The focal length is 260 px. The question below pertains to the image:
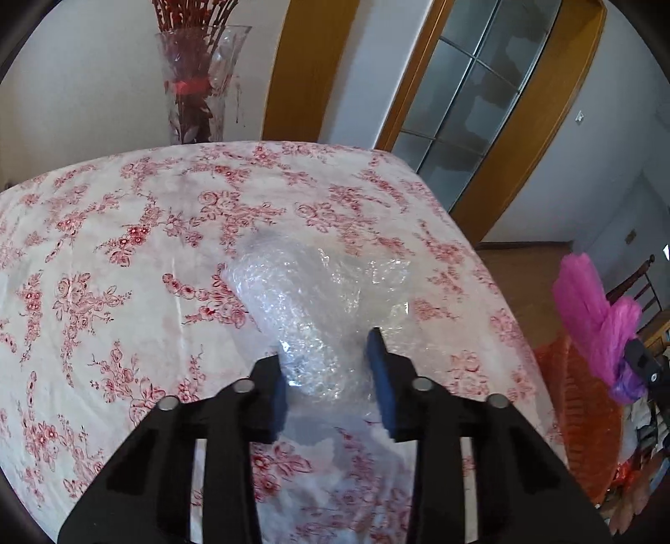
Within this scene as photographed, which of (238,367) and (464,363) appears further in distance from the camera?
(464,363)

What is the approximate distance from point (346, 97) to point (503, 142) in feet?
3.76

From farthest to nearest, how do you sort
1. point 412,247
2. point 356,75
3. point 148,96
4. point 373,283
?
point 356,75
point 148,96
point 412,247
point 373,283

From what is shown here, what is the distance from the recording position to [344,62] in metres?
0.52

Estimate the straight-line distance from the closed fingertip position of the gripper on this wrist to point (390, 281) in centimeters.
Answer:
5.0

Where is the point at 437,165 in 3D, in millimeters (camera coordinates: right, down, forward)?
(592, -608, 1304)

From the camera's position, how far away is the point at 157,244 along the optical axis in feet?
0.48

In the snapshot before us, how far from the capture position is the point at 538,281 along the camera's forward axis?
1690mm

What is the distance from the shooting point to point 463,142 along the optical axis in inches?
47.09

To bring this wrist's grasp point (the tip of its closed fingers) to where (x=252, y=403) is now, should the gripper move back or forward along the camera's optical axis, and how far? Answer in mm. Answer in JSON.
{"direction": "back", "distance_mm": 58}

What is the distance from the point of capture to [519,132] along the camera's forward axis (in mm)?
1022

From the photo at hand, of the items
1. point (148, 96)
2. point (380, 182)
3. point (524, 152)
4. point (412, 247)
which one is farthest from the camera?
point (524, 152)

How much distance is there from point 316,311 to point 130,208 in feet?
0.57

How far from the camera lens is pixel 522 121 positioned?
981mm

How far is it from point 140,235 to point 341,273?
14.5 centimetres

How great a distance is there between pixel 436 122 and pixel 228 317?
1330 millimetres

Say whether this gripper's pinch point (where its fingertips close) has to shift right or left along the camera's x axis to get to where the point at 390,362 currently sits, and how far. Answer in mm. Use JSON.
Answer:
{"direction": "right", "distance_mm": 22}

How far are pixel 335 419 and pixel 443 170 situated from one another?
1.54 m

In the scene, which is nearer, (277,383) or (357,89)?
(277,383)

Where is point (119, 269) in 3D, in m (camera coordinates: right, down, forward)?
(-0.140, -0.002, 0.126)

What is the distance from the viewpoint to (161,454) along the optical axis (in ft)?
0.14

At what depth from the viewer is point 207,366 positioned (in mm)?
113

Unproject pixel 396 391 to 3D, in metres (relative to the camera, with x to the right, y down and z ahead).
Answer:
(0.021, 0.040, 0.077)

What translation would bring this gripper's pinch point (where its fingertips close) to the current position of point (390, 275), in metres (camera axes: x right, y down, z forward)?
(0.034, -0.033, 0.023)

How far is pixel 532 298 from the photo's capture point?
4.990 ft

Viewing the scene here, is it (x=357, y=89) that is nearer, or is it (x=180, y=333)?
(x=180, y=333)

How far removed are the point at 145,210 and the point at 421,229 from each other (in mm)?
243
